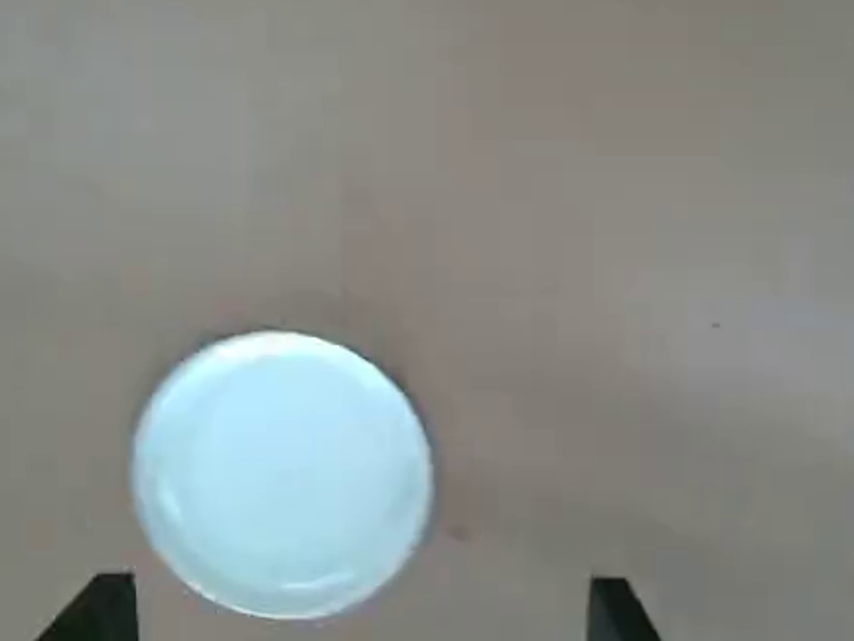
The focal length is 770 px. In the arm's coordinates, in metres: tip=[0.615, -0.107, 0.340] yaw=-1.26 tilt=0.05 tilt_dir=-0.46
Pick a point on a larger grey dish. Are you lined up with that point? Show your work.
Larger grey dish: pixel (283, 474)
Where the gripper would land: (383, 376)
Error right in the picture: about -0.065 m
Error up in the picture: about -0.065 m
Picture right, in the arm's axes = (cos(yaw), sin(yaw)) = (cos(-1.26), sin(-1.26)) = (0.306, -0.952)
Picture up, in the arm's axes = (-sin(yaw), cos(yaw)) = (0.952, 0.306)
Move = error right * picture right + error up * picture up = -0.065 * (0.306, -0.952) + (-0.065) * (0.952, 0.306) = (-0.082, 0.042) m
New position = tip + move = (0.615, -0.107) + (-0.082, 0.042) = (0.533, -0.065) m
Length of the move = sqrt((-0.082)^2 + 0.042^2) = 0.092 m
Lined up (within 0.02 m)? 0.092 >= 0.02, so no
